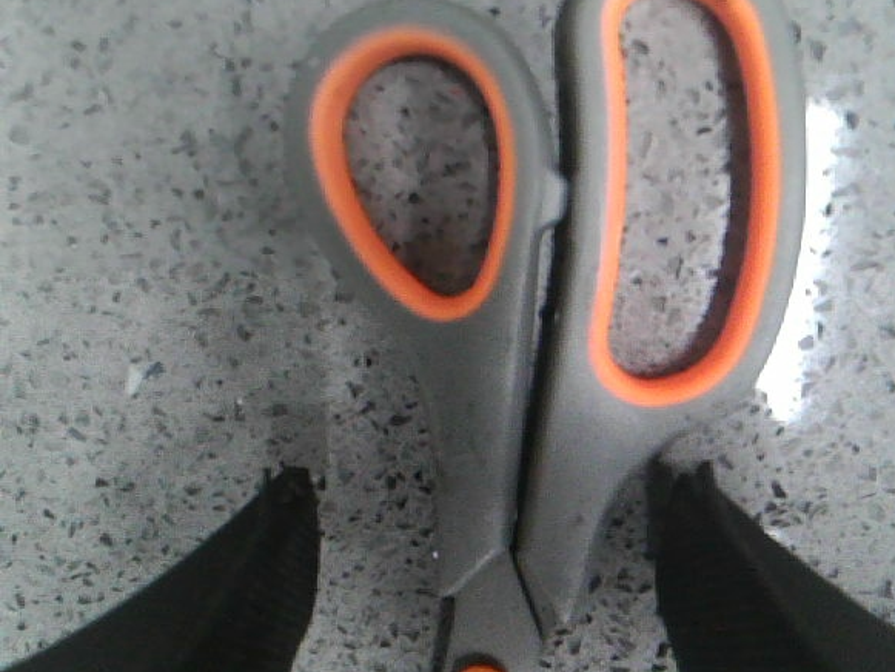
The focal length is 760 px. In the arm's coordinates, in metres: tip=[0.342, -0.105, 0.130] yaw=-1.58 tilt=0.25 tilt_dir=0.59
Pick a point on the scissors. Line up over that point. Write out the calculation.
Scissors: at (539, 449)
Spot straight below the gripper: (495, 511)
Error right in the image ≈ 0.007 m
Error up in the image ≈ 0.011 m
Image right, in the arm's axes = (cos(yaw), sin(yaw)) = (cos(-1.58), sin(-1.58)) = (-0.009, -1.000)
Image up, in the arm's axes = (-sin(yaw), cos(yaw)) = (1.000, -0.009)
Move = error right · image right + error up · image up = 0.007 · (-0.009, -1.000) + 0.011 · (1.000, -0.009) = (0.011, -0.007) m
Target = tip + move = (0.342, -0.105) + (0.011, -0.007) = (0.353, -0.112) m
Distance to move = √(0.011² + (-0.007)²) = 0.013 m
Lined up already (within 0.02 m)? 0.013 < 0.02, so yes
